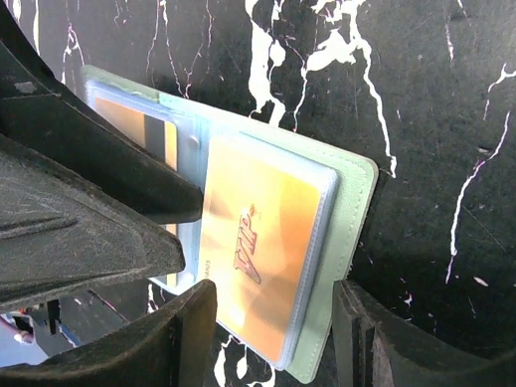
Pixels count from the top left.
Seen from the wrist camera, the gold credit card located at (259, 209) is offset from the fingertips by 0.5 centimeters to the left.
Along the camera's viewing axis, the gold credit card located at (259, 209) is 15.3 centimeters out.
